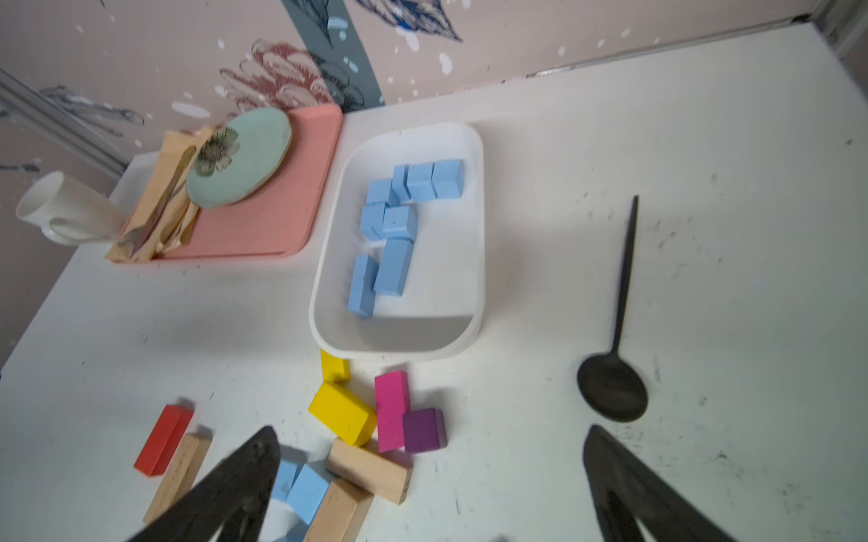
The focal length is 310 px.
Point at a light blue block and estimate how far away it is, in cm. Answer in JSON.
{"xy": [399, 247], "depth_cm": 34.6}
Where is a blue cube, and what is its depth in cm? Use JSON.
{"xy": [447, 177], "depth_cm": 35.0}
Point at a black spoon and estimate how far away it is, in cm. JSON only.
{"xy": [613, 390], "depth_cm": 23.7}
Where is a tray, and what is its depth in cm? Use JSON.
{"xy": [263, 226], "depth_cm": 44.3}
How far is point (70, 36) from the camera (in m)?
0.468
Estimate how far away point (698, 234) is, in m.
0.283
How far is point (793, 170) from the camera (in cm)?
28.3
